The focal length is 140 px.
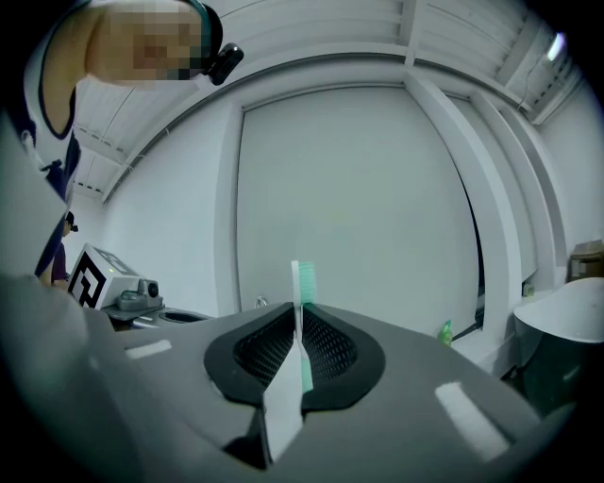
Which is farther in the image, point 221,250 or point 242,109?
point 242,109

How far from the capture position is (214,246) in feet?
2.173

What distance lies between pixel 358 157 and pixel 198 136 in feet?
4.204

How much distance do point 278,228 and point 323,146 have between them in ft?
1.965

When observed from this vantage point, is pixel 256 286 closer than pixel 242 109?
Yes

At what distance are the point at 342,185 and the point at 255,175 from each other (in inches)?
21.94

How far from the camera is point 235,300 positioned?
73.5cm

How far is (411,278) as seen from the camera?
62.4 cm

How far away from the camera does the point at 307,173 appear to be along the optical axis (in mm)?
810

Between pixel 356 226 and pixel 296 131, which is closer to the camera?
pixel 356 226

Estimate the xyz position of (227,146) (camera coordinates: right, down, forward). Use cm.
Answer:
(-51.8, -63.4, 84.7)

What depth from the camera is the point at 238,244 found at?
808 millimetres

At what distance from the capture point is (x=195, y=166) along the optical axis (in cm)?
81.7

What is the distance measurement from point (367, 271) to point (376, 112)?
1151mm

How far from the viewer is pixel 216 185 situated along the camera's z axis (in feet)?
2.377

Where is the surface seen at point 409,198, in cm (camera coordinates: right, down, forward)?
(61.2, -21.4, 68.3)

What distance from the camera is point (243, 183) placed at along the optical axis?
2.903 ft

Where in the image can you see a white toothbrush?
(302,280)
